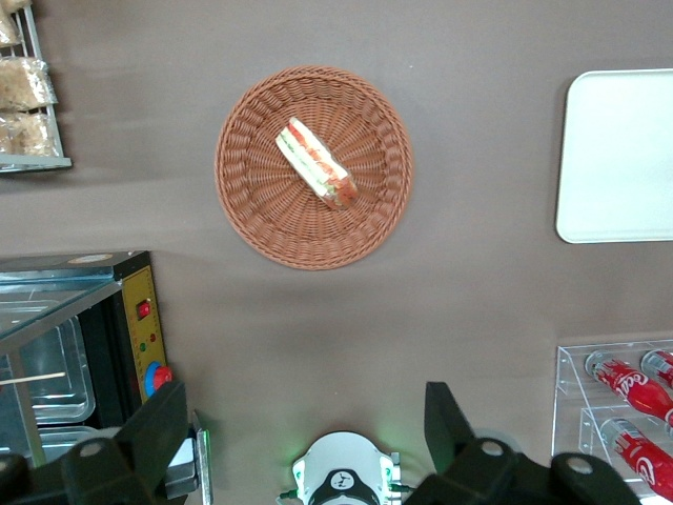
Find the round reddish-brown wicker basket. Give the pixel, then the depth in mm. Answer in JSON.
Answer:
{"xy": [263, 210], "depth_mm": 654}

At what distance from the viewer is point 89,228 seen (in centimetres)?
67.3

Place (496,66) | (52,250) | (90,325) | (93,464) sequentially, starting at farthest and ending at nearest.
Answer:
(52,250)
(496,66)
(90,325)
(93,464)

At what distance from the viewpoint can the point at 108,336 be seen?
0.576m

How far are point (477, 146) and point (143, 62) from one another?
21.00 inches

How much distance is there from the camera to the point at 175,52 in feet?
2.017

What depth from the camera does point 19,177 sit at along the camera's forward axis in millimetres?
655

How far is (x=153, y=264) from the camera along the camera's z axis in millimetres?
686

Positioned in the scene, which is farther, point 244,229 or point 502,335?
point 502,335

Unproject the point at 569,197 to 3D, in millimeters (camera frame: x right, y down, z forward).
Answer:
(373, -99, 658)

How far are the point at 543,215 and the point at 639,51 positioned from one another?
275 millimetres

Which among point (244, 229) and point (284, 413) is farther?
point (284, 413)

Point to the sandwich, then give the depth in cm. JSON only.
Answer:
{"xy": [315, 162], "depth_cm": 54.8}

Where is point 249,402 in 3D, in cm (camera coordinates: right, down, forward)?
(-16.3, 26.3, 74.2)

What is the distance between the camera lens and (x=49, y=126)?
2.030ft

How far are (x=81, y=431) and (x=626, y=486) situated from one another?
0.737 metres

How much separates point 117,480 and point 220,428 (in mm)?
737

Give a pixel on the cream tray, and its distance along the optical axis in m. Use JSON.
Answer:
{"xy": [621, 158], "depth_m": 0.645}

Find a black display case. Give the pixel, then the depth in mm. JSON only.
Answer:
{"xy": [73, 338], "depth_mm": 598}

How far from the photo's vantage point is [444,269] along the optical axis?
2.260ft

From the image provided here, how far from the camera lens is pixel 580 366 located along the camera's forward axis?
72.2cm
